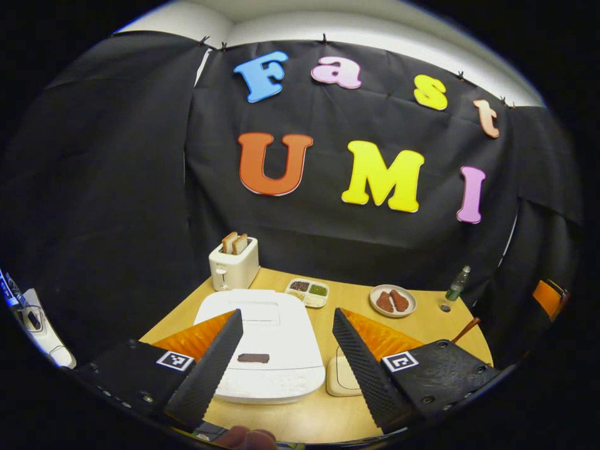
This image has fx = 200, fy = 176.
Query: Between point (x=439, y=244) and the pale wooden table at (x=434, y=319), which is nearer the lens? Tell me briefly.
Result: The pale wooden table at (x=434, y=319), I think.
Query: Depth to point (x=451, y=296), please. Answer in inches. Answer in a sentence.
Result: I'd estimate 22.3 in.
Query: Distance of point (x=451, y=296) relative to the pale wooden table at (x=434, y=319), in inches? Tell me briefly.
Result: Approximately 4.9 in.
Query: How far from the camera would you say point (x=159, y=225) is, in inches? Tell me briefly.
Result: Somewhere near 28.9 in.
